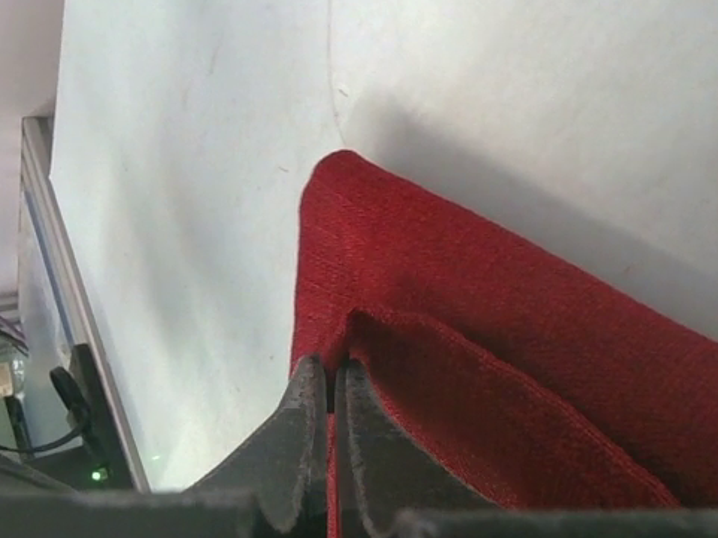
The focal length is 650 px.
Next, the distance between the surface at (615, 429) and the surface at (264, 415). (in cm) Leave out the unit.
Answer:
15.4
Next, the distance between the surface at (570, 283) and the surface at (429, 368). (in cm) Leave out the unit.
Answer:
3.6
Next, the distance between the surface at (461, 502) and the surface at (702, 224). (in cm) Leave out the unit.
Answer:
5.8
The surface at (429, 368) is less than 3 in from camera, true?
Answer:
No.
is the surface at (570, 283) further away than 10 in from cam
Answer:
No.
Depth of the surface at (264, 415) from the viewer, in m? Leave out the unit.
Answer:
0.236
